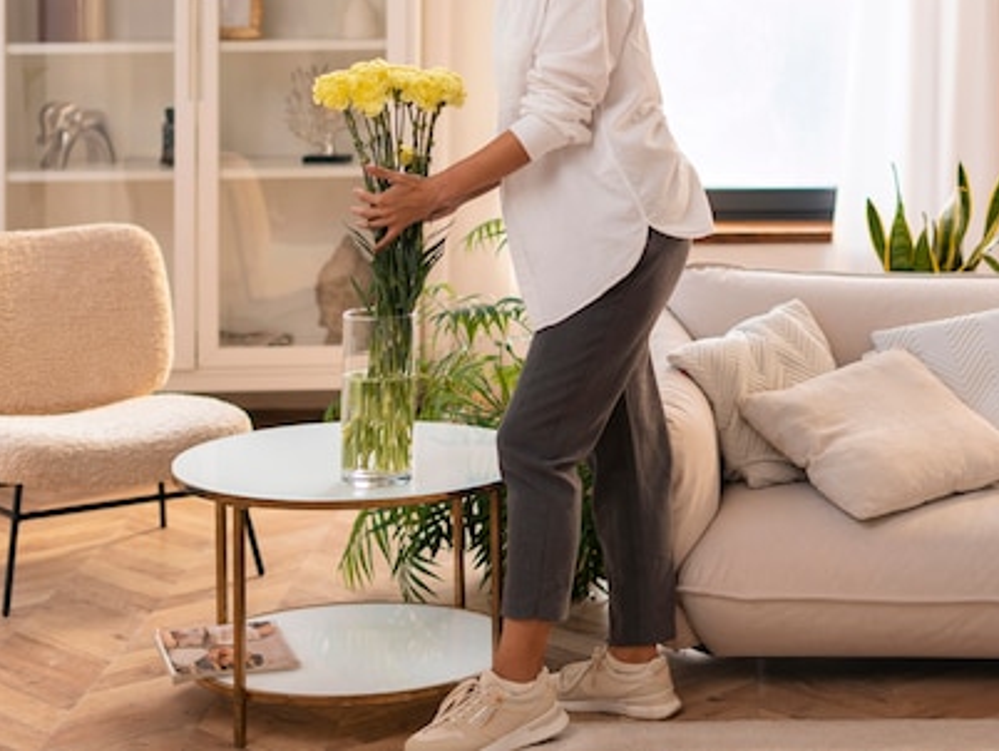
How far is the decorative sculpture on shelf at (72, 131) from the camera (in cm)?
579.7
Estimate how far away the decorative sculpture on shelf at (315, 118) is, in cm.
586.7
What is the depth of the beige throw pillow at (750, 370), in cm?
405.9
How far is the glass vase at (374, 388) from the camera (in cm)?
370.9
